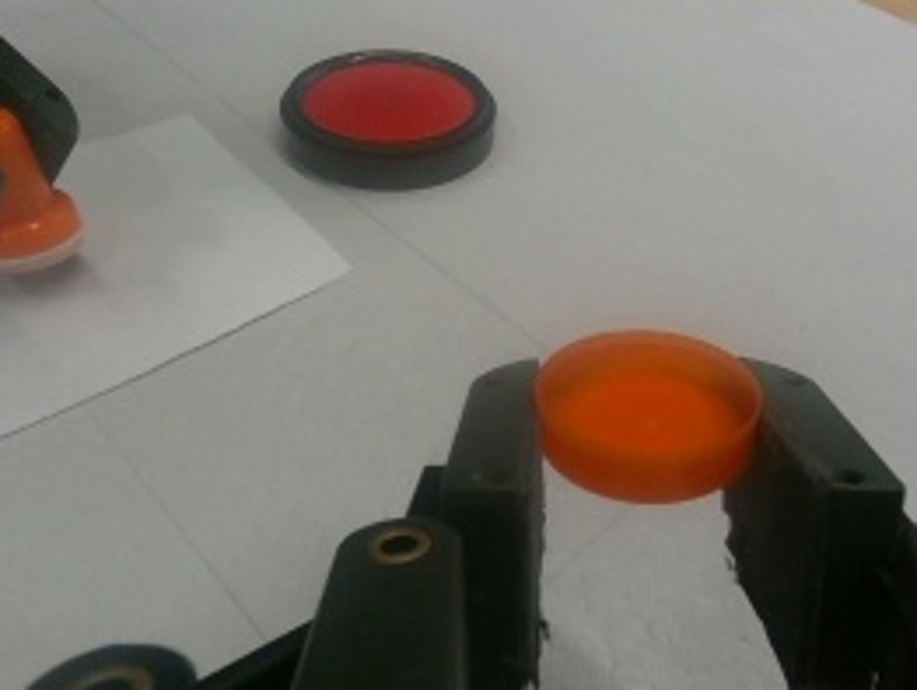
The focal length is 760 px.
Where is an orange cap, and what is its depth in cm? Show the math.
Position in the image: (26, 239)
Edges: (8, 113), (22, 270)
Size in the image = sqrt((22 - 8)^2 + (270 - 113)^2) = 158 px
True size: about 3.5 cm
Distance from the camera = focal length * true size / size in the image = 760 * 3.5 / 158 = 16.8 cm
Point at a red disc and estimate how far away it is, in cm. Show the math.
Position in the image: (386, 99)
Edges: (302, 103), (474, 103)
Size in the image = 474 - 302 = 172 px
True size: about 5.5 cm
Distance from the camera = focal length * true size / size in the image = 760 * 5.5 / 172 = 24.3 cm
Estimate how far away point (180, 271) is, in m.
0.202
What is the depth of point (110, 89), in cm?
26.0
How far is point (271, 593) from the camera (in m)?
0.144
